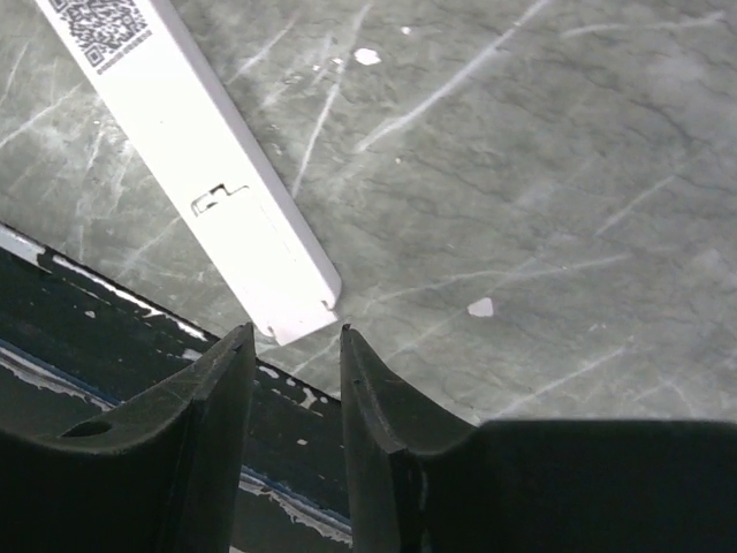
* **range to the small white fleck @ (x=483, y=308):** 203 mm
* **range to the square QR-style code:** 164 mm
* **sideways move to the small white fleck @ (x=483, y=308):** Right: 74 mm
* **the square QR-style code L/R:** Left
